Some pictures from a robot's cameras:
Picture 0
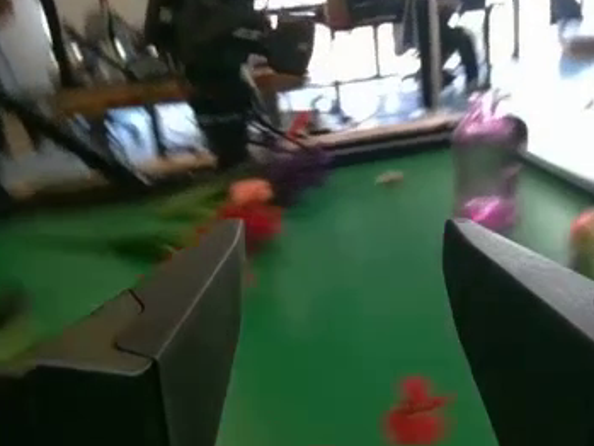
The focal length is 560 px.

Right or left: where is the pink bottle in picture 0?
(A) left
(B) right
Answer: (B) right
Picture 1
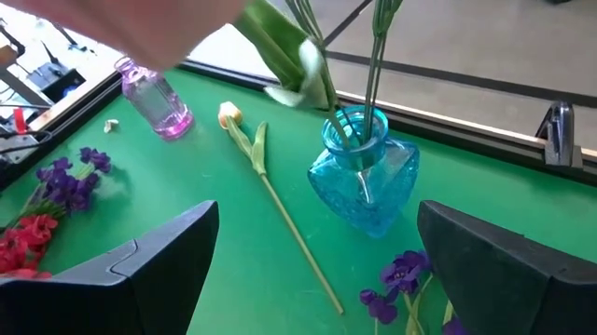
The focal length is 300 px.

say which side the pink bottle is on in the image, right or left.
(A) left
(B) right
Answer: (A) left
